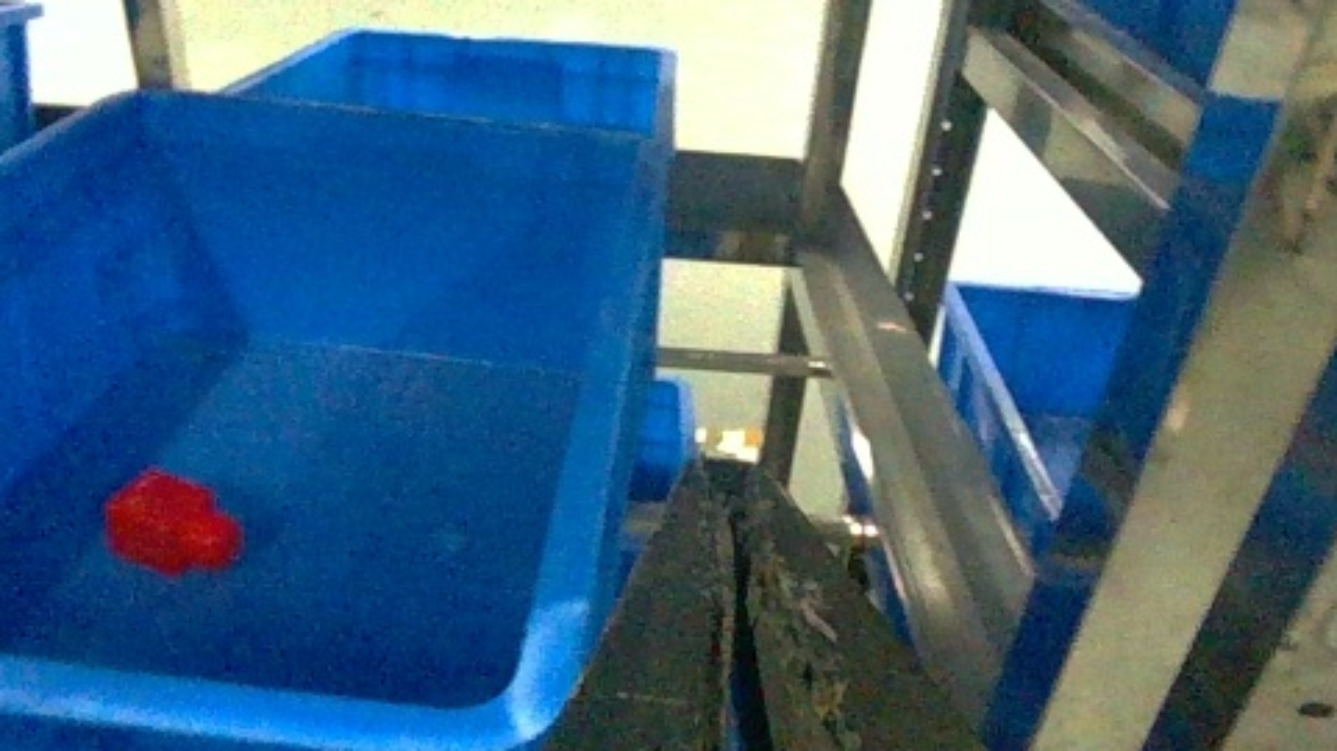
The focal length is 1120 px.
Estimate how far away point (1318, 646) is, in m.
0.395
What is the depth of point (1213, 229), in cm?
29.4
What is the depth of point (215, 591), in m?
0.521
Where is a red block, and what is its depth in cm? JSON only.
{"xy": [173, 521], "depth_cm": 52.0}
